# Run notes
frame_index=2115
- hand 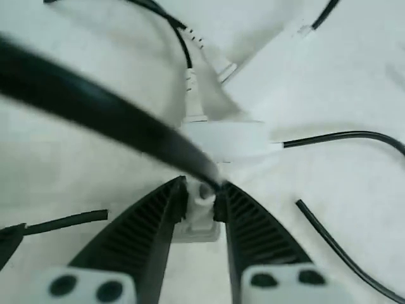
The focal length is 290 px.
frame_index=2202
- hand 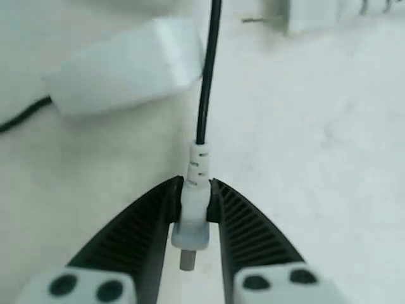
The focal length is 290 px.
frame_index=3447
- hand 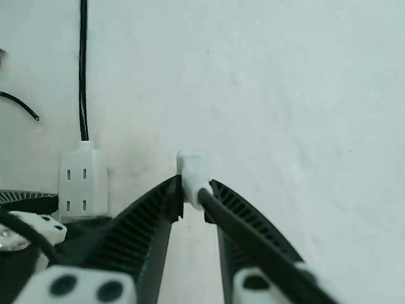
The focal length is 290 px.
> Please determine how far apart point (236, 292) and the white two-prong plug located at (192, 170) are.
2.7 inches
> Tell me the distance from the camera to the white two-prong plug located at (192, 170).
5.3 inches
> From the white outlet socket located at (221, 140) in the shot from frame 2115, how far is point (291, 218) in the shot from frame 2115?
2.6 inches
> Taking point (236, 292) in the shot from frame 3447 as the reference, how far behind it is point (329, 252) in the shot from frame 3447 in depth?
4.8 inches
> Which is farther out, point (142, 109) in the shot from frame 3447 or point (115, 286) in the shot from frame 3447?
point (142, 109) in the shot from frame 3447
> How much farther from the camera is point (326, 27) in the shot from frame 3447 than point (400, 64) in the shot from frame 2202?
4.1 inches
